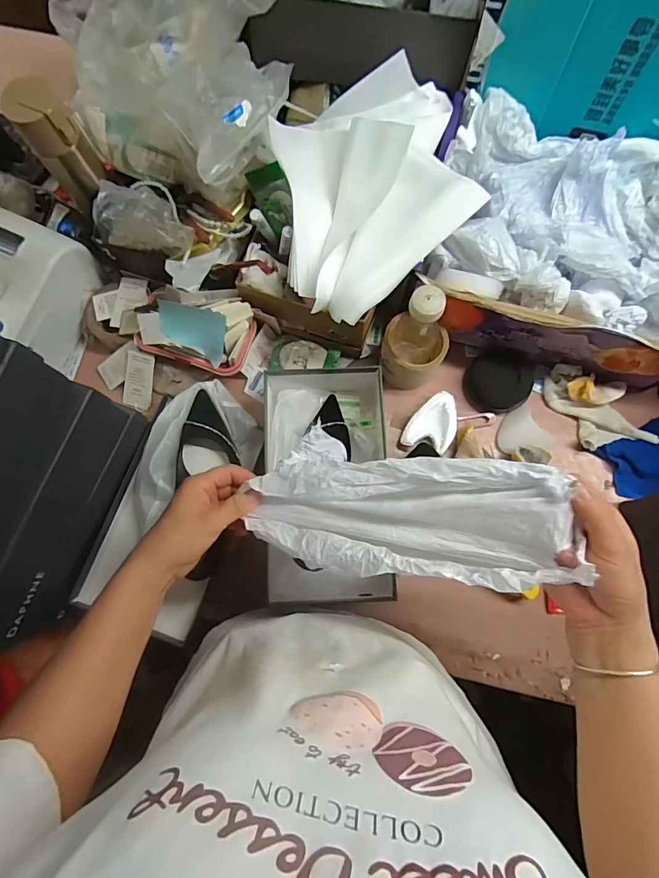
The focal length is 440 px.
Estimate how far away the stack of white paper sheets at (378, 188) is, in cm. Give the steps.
Opposite edges: (289, 285), (482, 186)
Real size: about 27.5 cm
Size in the image = sqrt((482 - 289)^2 + (285 - 186)^2) = 217 px
Depth = focal length * real size / size in the image = 440 * 27.5 / 217 = 55.8 cm
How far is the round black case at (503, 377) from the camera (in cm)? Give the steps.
Opposite edges: (462, 380), (534, 380)
Real size: about 10.7 cm
Size in the image = 534 - 462 = 72 px
Depth = focal length * real size / size in the image = 440 * 10.7 / 72 = 65.4 cm
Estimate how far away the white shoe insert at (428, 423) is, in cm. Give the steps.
Opposite edges: (439, 392), (410, 450)
Real size: about 9.4 cm
Size in the image = sqrt((439 - 410)^2 + (450 - 392)^2) = 65 px
Depth = focal length * real size / size in the image = 440 * 9.4 / 65 = 63.6 cm
